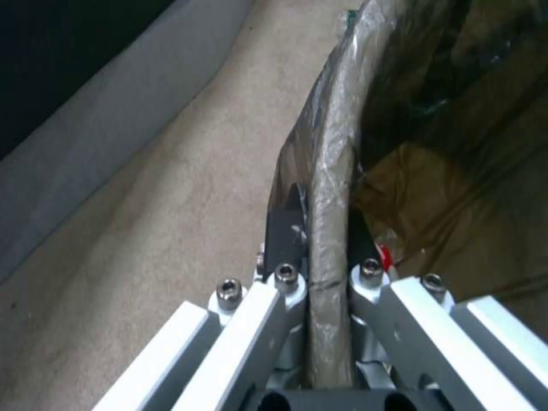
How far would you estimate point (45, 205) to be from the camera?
0.507 meters

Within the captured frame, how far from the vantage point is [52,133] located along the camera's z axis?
1.563ft

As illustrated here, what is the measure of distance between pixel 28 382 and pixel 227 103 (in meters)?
0.564

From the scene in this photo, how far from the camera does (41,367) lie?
0.395 m

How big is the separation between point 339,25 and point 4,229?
941 mm

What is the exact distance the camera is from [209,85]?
78.3 cm

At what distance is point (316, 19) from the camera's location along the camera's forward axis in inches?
38.35

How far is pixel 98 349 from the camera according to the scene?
0.403m

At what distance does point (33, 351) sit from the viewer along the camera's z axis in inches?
16.16

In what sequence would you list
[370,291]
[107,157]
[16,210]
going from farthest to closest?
1. [107,157]
2. [16,210]
3. [370,291]

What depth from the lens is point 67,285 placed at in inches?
18.41

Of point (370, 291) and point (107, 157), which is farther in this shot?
point (107, 157)

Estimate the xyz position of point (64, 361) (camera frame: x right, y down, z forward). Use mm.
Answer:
(-305, 167, 397)

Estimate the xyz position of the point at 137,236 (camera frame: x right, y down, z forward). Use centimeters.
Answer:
(-25.3, 4.1, 51.1)

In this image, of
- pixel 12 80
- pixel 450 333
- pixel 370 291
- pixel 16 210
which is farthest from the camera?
pixel 16 210

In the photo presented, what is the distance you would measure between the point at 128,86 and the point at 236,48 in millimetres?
422

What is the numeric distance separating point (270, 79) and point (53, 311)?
0.622 metres

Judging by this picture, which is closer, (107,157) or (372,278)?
(372,278)

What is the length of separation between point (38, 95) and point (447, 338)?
55.8cm

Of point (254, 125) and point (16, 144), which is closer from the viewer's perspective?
point (16, 144)

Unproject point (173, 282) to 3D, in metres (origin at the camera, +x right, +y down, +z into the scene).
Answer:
(-0.166, 0.092, 0.454)

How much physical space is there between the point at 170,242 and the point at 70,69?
0.887ft

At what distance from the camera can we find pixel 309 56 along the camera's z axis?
830 millimetres
